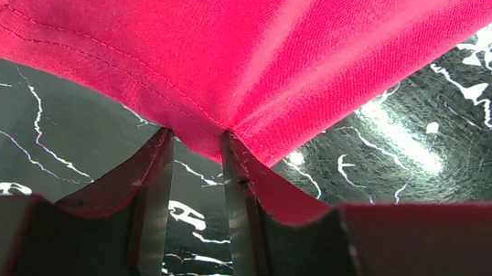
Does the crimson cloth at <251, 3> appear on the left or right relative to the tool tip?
right
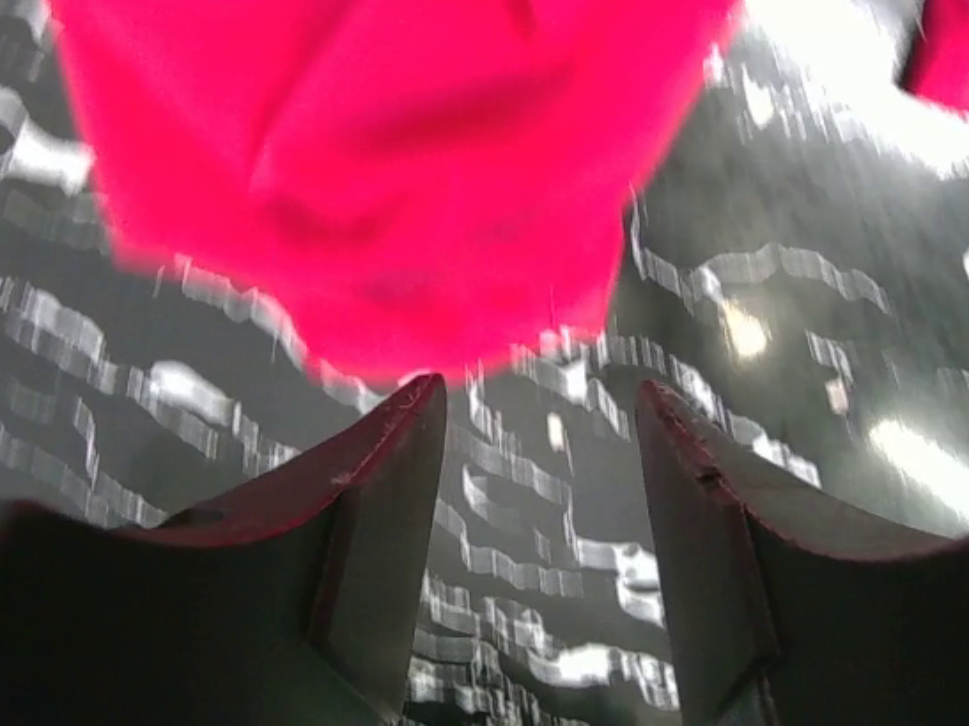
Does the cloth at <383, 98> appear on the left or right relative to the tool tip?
left
